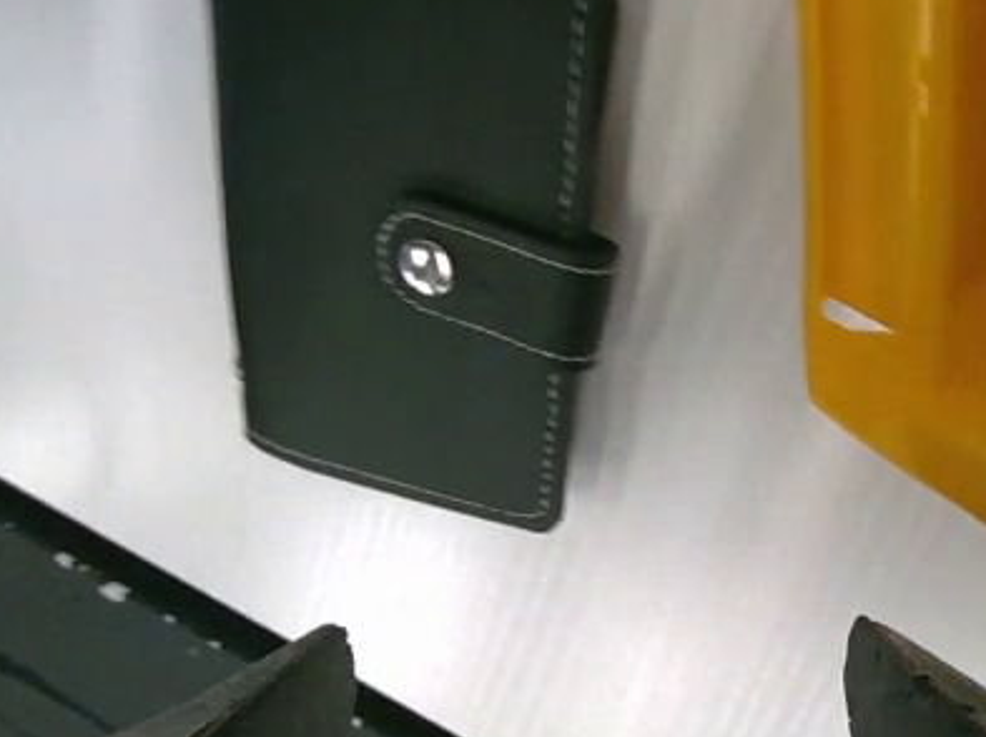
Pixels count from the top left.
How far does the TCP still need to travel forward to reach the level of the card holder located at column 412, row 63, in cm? 7.8
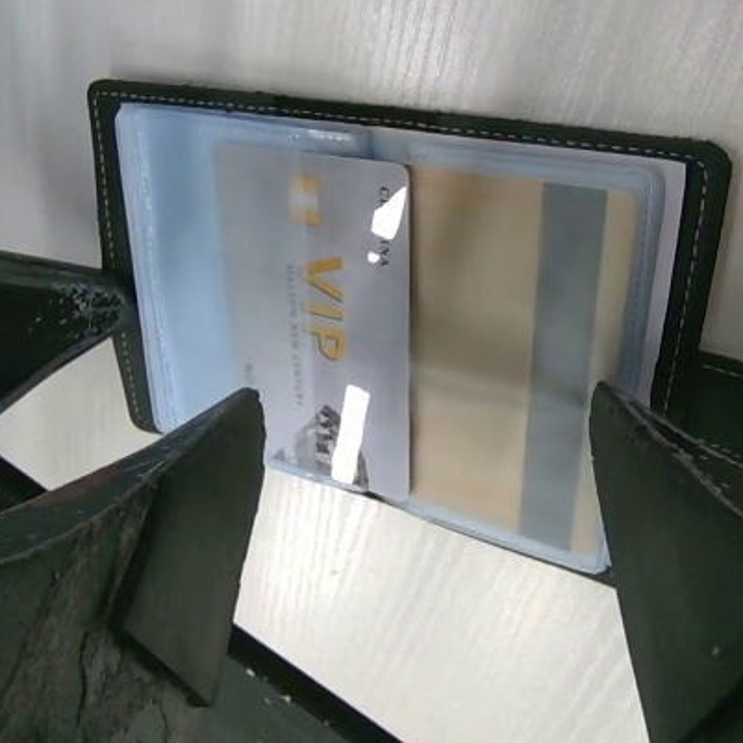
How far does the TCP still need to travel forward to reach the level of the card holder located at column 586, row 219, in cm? 2.5
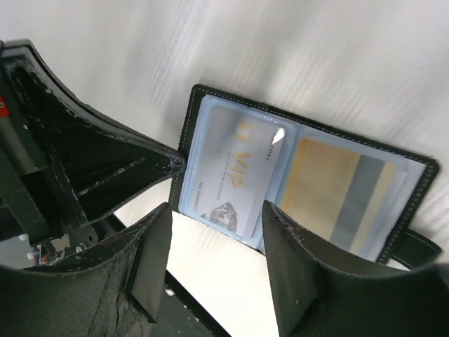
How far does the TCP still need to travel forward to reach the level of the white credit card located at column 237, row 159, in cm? 5.5
